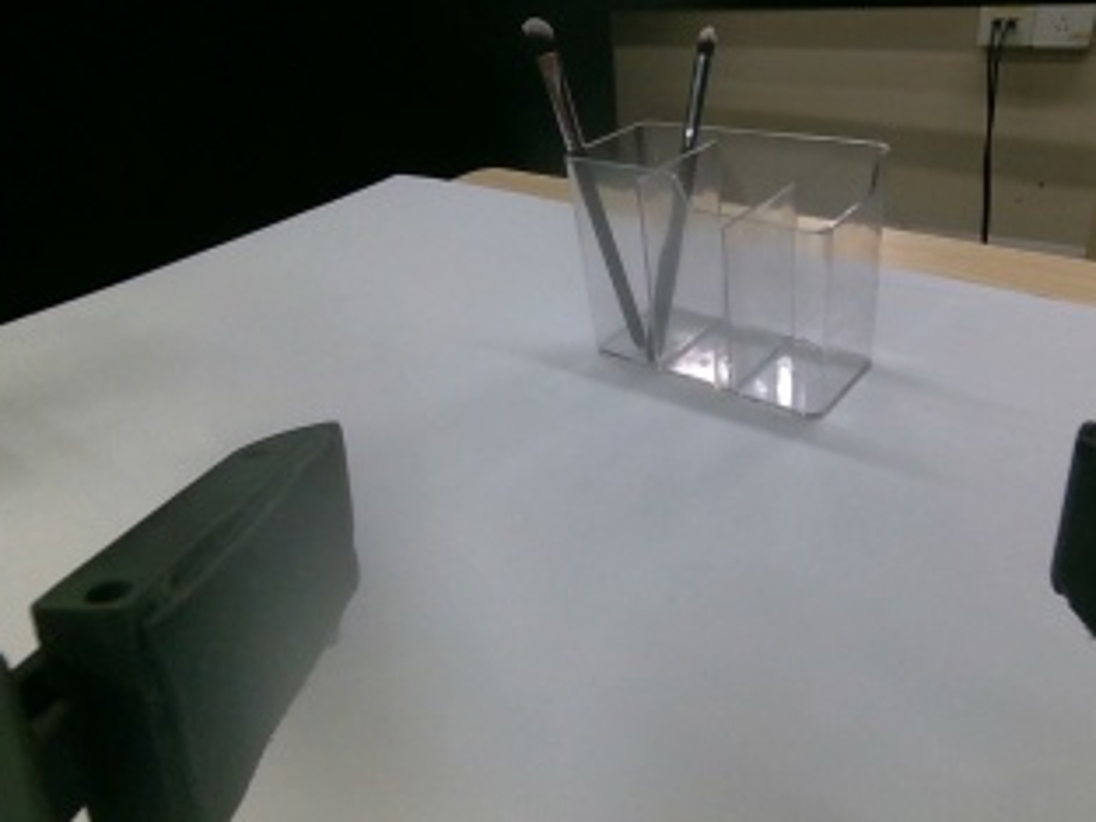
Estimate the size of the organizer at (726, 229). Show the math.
True size ~ 13.3 cm
Edge pixels: (581, 255), (878, 281)
Size in pixels = sqrt((878 - 581)**2 + (281 - 255)**2) = 298 px
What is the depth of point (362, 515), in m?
0.301
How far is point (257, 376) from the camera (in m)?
0.406
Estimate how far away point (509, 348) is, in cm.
40.3
